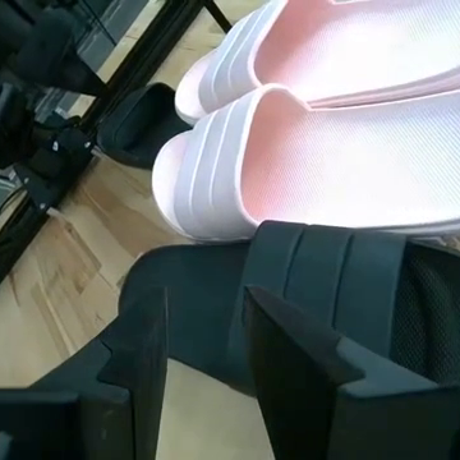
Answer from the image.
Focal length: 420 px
L/R offset to the black slide at (413, 298)	Right: 10 cm
the pale pink slide at (362, 51) side relative to gripper (left/right)	Right
left or right the wide black strap at (329, 267)	Right
